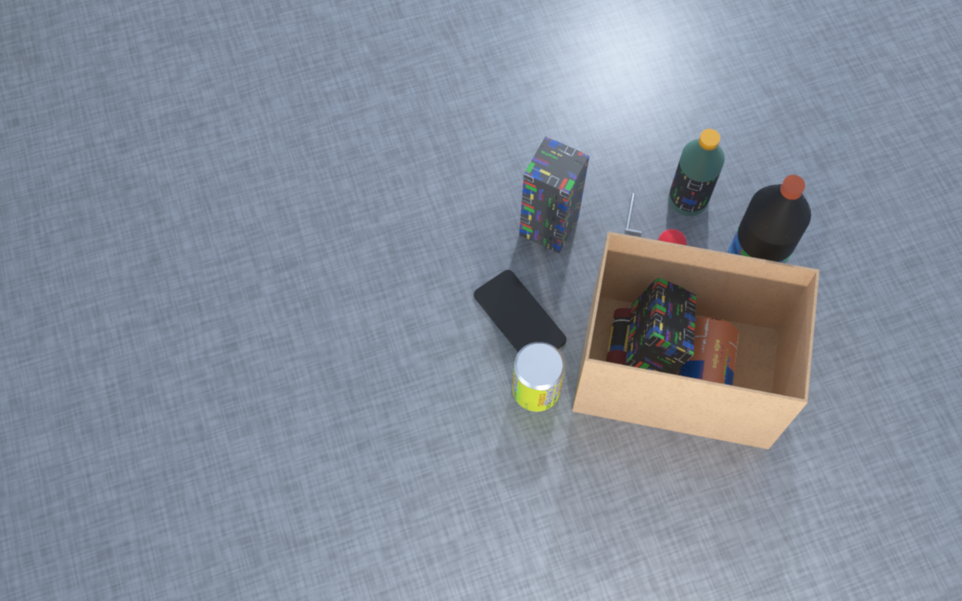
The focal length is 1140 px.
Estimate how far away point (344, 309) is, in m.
1.811
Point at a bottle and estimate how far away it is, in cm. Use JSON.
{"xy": [773, 221], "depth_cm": 159.1}
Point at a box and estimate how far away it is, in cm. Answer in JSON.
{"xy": [552, 194], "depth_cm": 169.2}
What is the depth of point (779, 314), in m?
1.745
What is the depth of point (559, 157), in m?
1.693
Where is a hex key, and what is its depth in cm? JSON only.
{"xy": [630, 216], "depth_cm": 187.4}
